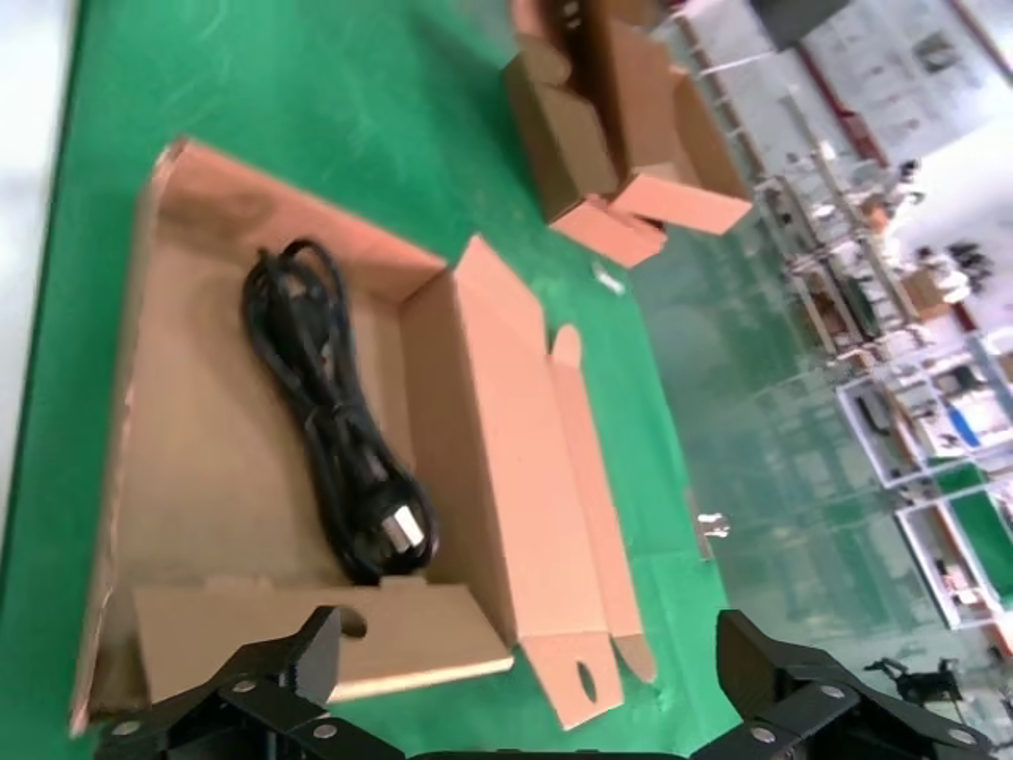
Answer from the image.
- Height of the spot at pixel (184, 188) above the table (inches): 1.1
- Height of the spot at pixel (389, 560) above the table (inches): 0.9
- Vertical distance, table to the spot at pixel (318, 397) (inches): 1.1
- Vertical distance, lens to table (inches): 11.1
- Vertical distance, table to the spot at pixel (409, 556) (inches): 1.1
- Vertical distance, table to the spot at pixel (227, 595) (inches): 1.4
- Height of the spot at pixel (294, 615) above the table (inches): 1.6
